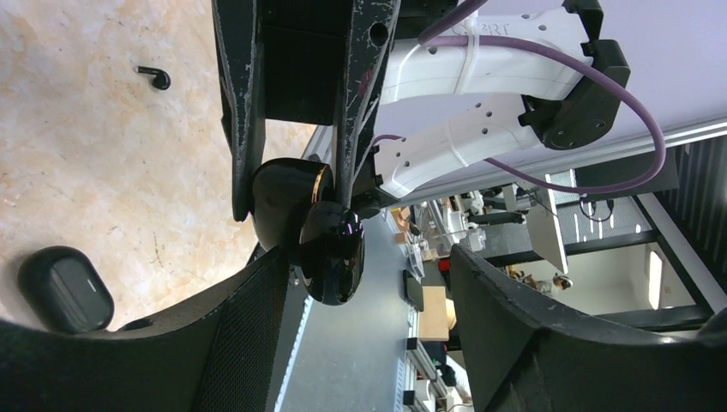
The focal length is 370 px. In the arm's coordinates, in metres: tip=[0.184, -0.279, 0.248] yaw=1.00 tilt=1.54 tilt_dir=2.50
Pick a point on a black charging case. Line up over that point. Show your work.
Black charging case: pixel (64, 291)
Where the gripper would land: (30, 334)
Error right in the image ≈ -0.006 m (as if seen from straight overhead; perspective puts the point's pixel right of the landing spot)
Error up in the image ≈ 0.021 m
Image right, in the arm's axes = (cos(yaw), sin(yaw)) = (cos(1.00), sin(1.00)) = (0.540, 0.841)
Image up, in the arm's axes = (-sin(yaw), cos(yaw)) = (-0.841, 0.540)
Move = error right * image right + error up * image up = -0.006 * (0.540, 0.841) + 0.021 * (-0.841, 0.540) = (-0.021, 0.006) m
Goal = tip + move = (0.184, -0.279) + (-0.021, 0.006) = (0.163, -0.273) m
Length of the move = sqrt((-0.021)^2 + 0.006^2) = 0.022 m
Lined up before moving (within 0.02 m)? 0.022 >= 0.02, so no
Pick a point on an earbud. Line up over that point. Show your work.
Earbud: pixel (162, 81)
Where the gripper would land: (30, 334)
Error right in the image ≈ -0.012 m (as if seen from straight overhead; perspective puts the point's pixel right of the landing spot)
Error up in the image ≈ 0.238 m
Image right, in the arm's axes = (cos(yaw), sin(yaw)) = (cos(1.00), sin(1.00)) = (0.540, 0.841)
Image up, in the arm's axes = (-sin(yaw), cos(yaw)) = (-0.841, 0.540)
Move = error right * image right + error up * image up = -0.012 * (0.540, 0.841) + 0.238 * (-0.841, 0.540) = (-0.207, 0.118) m
Goal = tip + move = (0.184, -0.279) + (-0.207, 0.118) = (-0.023, -0.161) m
Length of the move = sqrt((-0.207)^2 + 0.118^2) = 0.238 m
Lined up before moving (within 0.02 m)? 0.238 >= 0.02, so no
